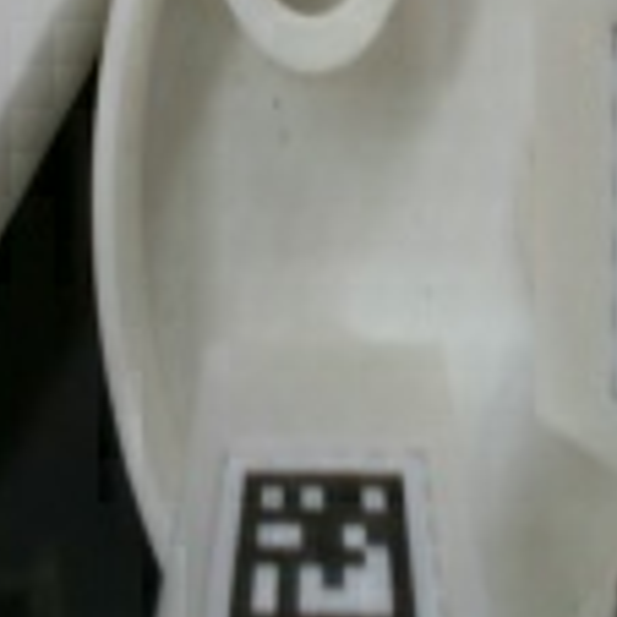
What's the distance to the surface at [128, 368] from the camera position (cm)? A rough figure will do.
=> approximately 13 centimetres
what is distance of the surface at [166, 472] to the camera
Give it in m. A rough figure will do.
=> approximately 0.14 metres
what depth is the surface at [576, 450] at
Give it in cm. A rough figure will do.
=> approximately 15 centimetres
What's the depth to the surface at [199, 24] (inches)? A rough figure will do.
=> approximately 6 inches
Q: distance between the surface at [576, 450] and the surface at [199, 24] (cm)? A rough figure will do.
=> approximately 7 centimetres
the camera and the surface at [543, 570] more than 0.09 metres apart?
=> yes
